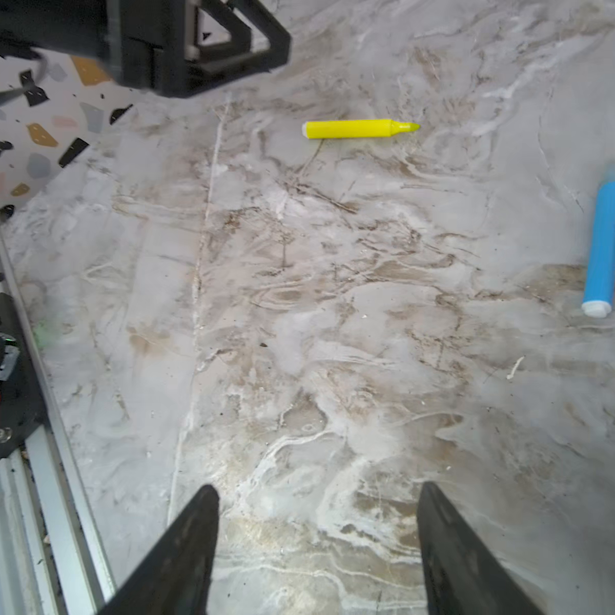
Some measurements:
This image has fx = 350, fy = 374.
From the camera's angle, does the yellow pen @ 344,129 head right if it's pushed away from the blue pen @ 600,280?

No.

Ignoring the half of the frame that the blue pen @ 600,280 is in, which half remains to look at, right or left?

Left.

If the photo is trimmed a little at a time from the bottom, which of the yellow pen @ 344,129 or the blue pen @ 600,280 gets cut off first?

The blue pen.

